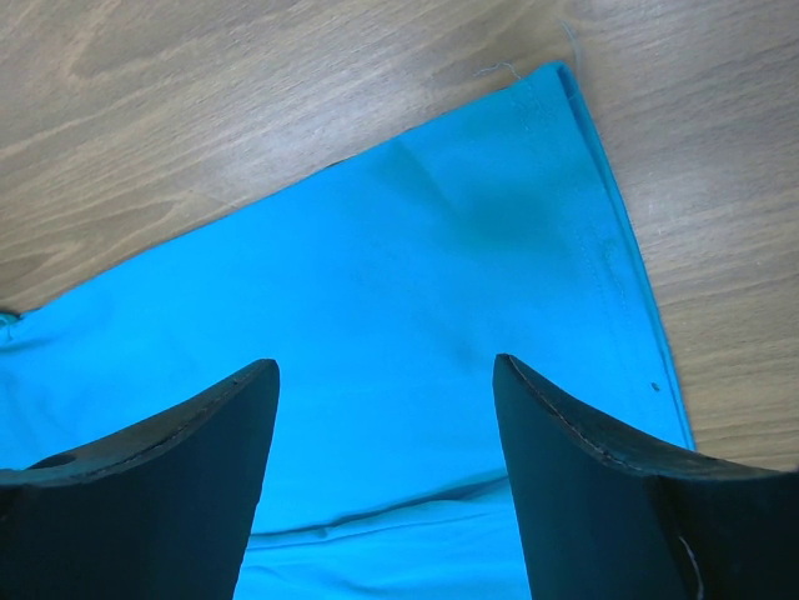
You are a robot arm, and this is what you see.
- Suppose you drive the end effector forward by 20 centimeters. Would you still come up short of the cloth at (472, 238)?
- No
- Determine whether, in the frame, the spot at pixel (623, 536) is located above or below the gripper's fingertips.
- Below
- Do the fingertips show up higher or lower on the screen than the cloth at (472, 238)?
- Lower
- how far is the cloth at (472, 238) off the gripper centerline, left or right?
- Right by 1.5 inches
